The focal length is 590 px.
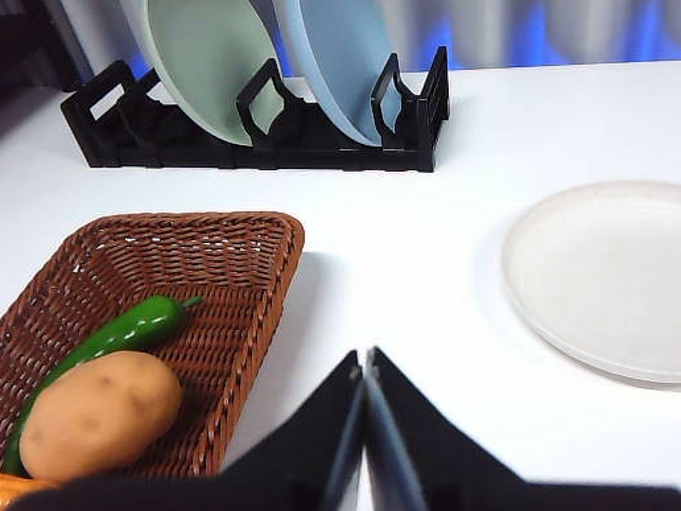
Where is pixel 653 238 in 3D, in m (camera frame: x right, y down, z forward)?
(0.243, -0.013, 0.454)

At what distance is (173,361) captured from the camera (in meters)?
0.433

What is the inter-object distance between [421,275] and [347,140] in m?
0.193

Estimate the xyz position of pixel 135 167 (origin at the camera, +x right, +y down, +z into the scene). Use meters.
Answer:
(-0.236, -0.102, 0.699)

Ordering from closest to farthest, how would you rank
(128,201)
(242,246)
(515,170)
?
(242,246) < (515,170) < (128,201)

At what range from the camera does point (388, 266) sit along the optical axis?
49.6 centimetres

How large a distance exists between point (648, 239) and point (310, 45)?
1.050 ft

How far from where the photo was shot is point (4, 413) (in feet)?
1.305

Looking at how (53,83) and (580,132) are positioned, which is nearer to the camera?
(580,132)

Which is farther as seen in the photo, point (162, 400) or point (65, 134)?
point (65, 134)

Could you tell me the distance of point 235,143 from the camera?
62.7 centimetres

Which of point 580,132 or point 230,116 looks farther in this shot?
point 230,116

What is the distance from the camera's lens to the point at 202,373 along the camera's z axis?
1.392 ft

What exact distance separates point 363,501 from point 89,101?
0.552m

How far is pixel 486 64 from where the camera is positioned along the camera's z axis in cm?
75.2

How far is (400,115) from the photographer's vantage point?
0.634m

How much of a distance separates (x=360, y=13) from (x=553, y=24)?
0.251 metres

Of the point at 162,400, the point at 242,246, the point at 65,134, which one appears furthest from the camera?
the point at 65,134

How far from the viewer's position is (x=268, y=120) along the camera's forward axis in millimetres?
683

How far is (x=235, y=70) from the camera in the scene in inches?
26.69

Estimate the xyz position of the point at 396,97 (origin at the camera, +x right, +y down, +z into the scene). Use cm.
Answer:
(6.2, -17.4, 64.9)

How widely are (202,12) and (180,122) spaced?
131 mm

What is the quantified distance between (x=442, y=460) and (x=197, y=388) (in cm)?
35.7
